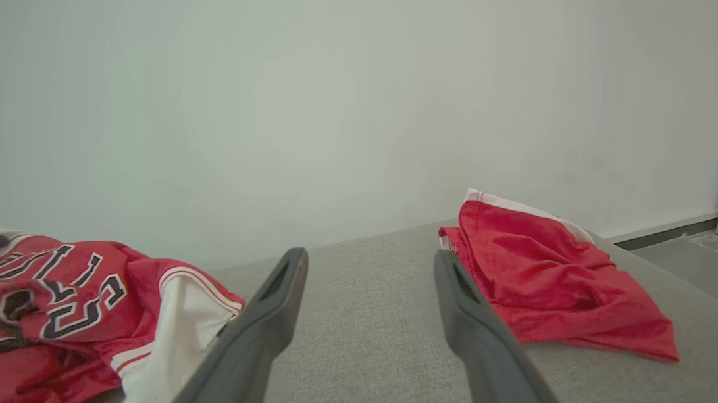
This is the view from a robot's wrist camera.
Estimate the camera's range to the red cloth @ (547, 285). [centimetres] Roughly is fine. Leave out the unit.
23
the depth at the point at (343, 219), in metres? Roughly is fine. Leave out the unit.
0.73
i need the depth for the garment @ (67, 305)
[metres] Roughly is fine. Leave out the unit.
0.24
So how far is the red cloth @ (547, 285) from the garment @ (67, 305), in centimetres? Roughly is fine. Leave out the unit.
36
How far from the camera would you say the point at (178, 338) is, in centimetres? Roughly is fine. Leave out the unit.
22
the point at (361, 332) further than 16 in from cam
No
